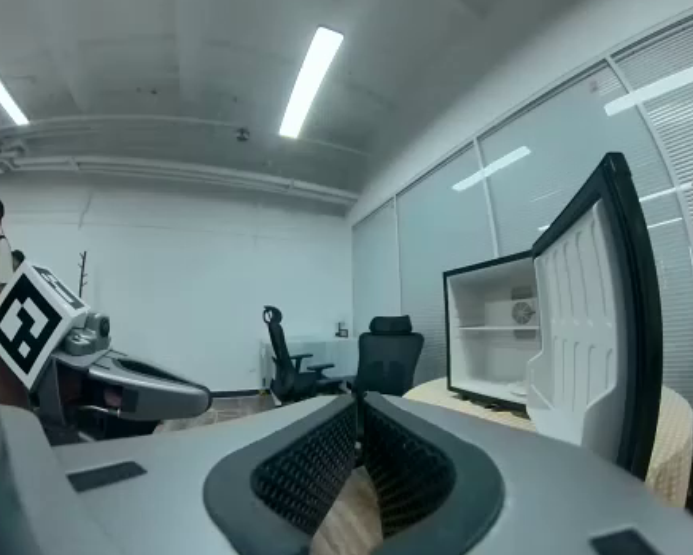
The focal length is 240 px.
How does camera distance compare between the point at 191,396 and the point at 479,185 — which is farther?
the point at 479,185

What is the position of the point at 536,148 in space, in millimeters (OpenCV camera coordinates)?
(1192, -821, 1158)

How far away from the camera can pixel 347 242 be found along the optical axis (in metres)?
3.611

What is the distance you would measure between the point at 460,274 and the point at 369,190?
2.617 m

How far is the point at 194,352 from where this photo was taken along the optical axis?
2681 mm

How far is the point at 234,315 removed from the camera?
2931 mm

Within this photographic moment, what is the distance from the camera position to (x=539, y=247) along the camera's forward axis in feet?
1.536

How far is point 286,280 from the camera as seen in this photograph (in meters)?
3.234

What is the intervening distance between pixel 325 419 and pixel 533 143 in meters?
1.864

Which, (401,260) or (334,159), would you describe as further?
(334,159)

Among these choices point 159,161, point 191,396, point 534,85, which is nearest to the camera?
point 191,396

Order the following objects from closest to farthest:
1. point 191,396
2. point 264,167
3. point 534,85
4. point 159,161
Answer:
point 191,396
point 534,85
point 159,161
point 264,167

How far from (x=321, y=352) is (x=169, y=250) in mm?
2362

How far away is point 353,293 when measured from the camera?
342.4 cm

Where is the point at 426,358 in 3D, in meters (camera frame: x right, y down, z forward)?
(0.694, 0.709, 1.964)

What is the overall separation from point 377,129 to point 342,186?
996 millimetres

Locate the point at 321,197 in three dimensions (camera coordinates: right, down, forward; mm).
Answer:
(-357, -1134, 3329)

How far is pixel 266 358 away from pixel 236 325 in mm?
584

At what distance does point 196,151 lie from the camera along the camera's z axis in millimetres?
2804

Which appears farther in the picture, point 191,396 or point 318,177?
point 318,177

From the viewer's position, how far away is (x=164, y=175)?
2542mm

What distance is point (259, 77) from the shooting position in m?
2.020

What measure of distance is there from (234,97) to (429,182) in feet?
7.723
